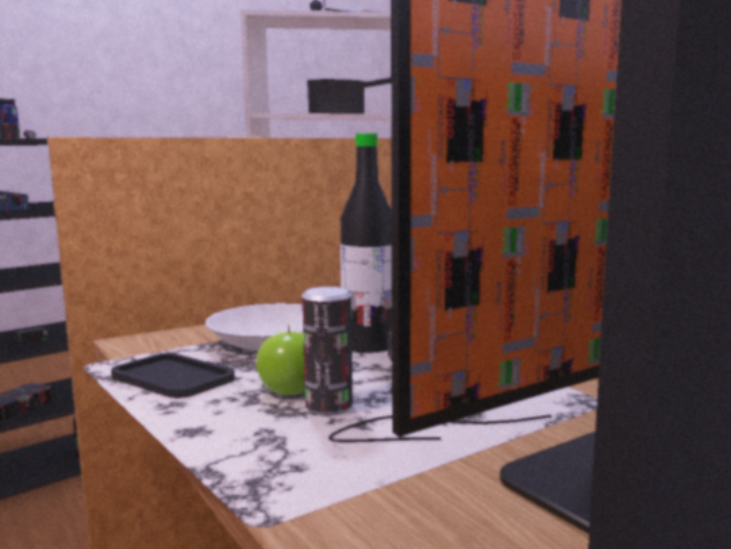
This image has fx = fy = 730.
Operator: Tell me which of the bowl at (256, 323) and pixel (481, 327) is more distant from the lens.
Robot: The bowl at (256, 323).
Operator: Give me the range from the camera to the tray at (173, 375).
Robot: About 36.8 in.
Operator: How far away does pixel (197, 384) sit from the point where this was shot?
Robot: About 34.5 in.
Operator: How far apart are the tray at (173, 375) and the bowl at (256, 323) in real space, point to point?
Robot: About 8.6 in.
